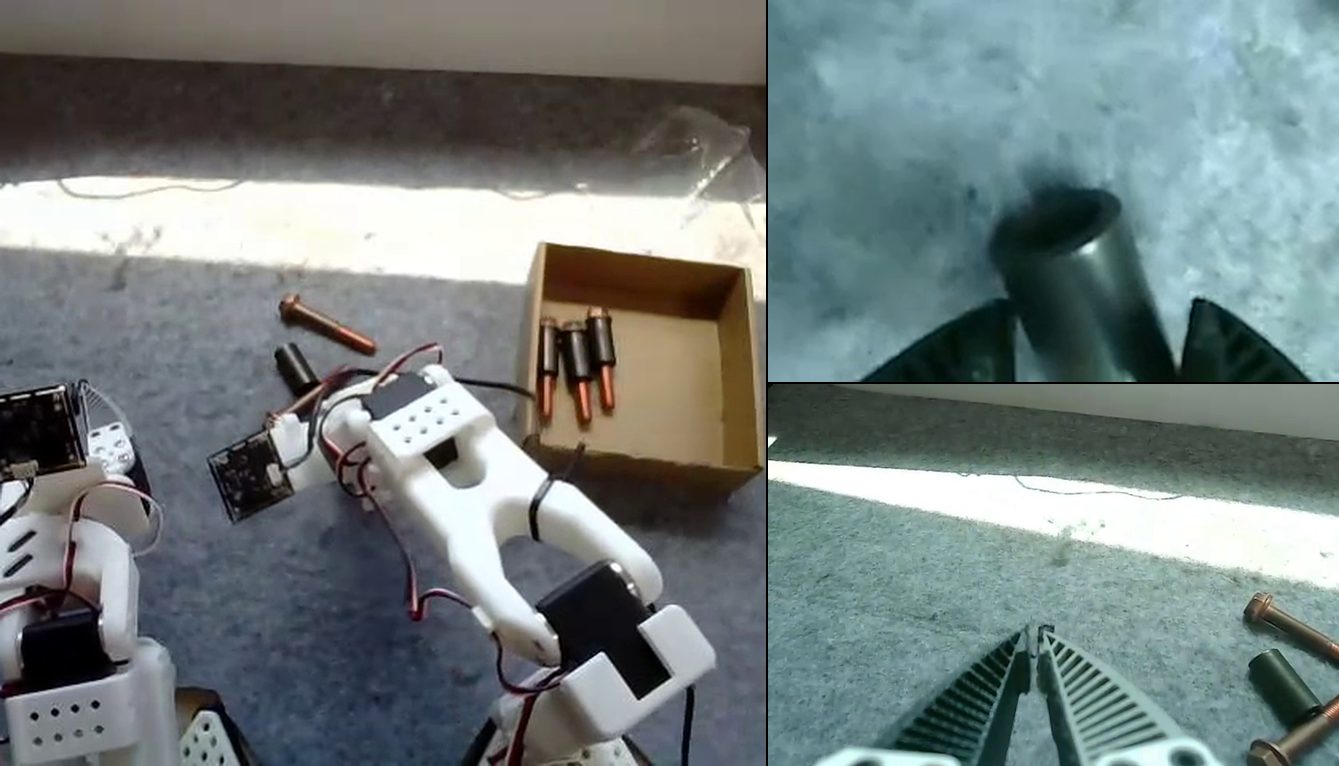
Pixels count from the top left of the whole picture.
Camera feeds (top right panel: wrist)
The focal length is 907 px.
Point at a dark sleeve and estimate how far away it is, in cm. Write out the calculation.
Pixel: (1081, 306)
Opposite edges: (1034, 351), (1152, 299)
Span in pixels = sqrt((1152 - 1034)^2 + (351 - 299)^2) = 129 px
Real span ≈ 1.7 cm
Distance = focal length * real span / span in pixels = 907 * 1.7 / 129 = 12.0 cm
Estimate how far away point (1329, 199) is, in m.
0.133
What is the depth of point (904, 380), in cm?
10.7
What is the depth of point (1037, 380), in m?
0.136
